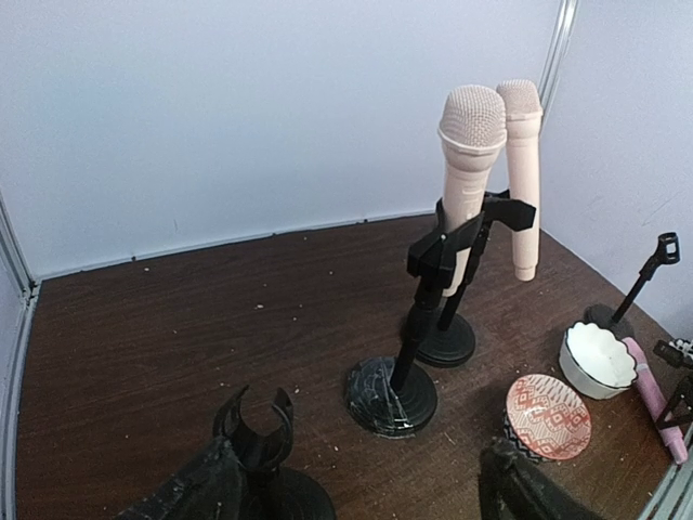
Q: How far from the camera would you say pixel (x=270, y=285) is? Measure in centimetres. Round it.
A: 55 cm.
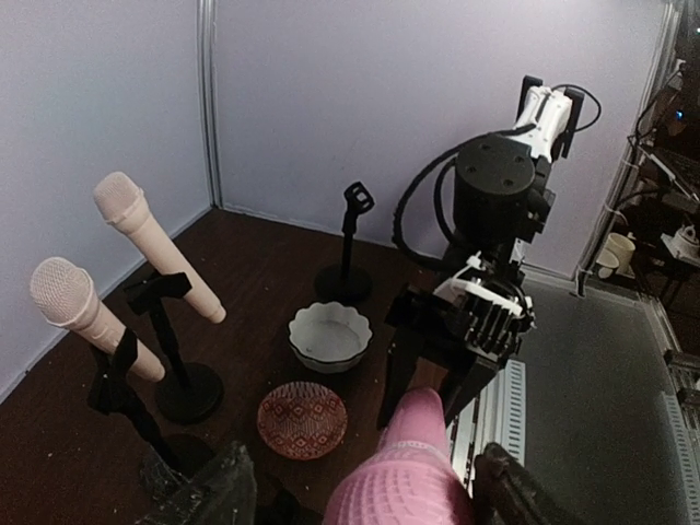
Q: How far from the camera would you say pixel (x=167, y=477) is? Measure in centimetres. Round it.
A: 38 cm.
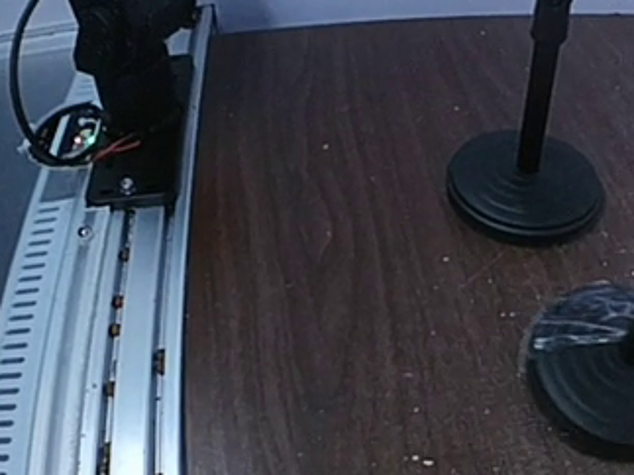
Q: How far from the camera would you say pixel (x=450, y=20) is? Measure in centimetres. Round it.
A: 65 cm.
